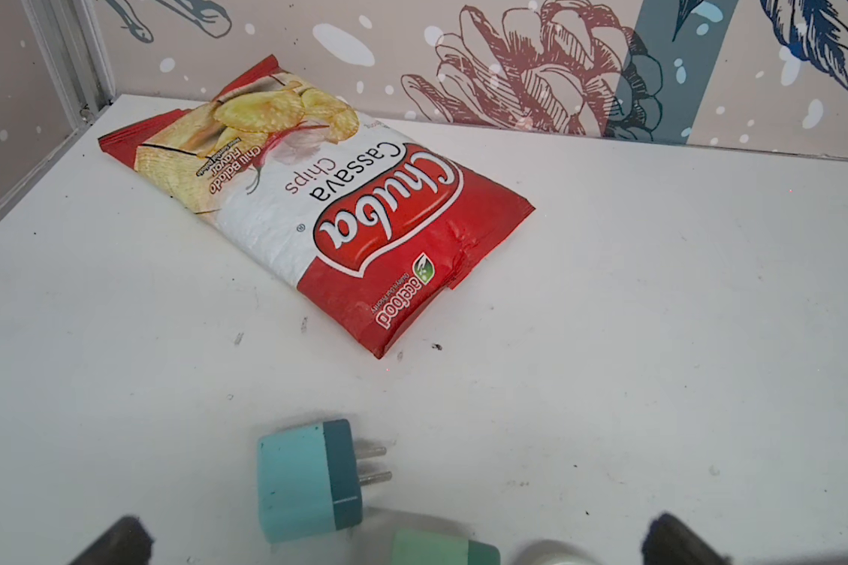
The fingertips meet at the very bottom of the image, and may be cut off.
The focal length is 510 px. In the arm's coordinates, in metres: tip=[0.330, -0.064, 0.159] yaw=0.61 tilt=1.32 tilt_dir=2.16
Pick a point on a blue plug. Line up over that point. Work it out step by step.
Blue plug: pixel (310, 478)
Spot straight below the gripper: below the image
Offset right in the image ≈ -0.026 m
Offset up in the image ≈ 0.071 m
Image right, in the arm's axes = (cos(yaw), sin(yaw)) = (cos(0.61), sin(0.61)) = (0.820, 0.573)
Image up, in the arm's axes = (-sin(yaw), cos(yaw)) = (-0.573, 0.820)
Move = offset right * image right + offset up * image up = -0.026 * (0.820, 0.573) + 0.071 * (-0.573, 0.820) = (-0.062, 0.043) m
Goal = tip + move = (0.330, -0.064) + (-0.062, 0.043) = (0.268, -0.021) m
Length of the move = sqrt((-0.062)^2 + 0.043^2) = 0.075 m
Lined up to begin with (within 0.02 m)? 0.075 >= 0.02, so no
